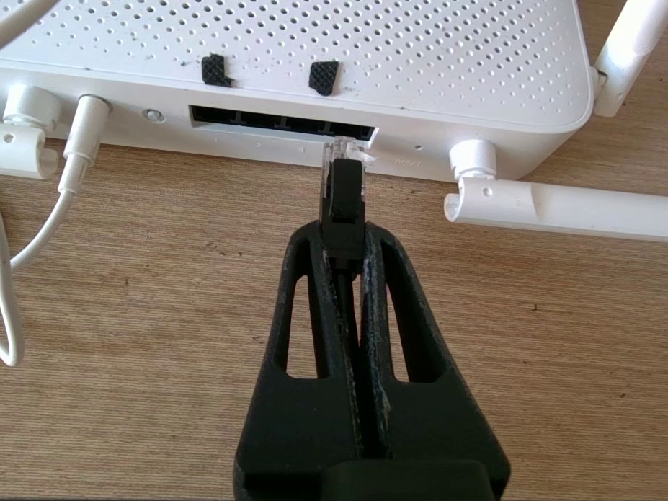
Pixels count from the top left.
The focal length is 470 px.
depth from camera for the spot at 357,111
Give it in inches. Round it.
About 5 in.
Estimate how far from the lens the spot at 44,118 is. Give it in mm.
About 126 mm.
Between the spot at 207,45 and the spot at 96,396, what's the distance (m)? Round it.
About 0.10 m.
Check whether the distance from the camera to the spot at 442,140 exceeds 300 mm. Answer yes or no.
No.
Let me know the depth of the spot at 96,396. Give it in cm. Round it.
About 12 cm.
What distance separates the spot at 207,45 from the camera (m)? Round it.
About 0.13 m.
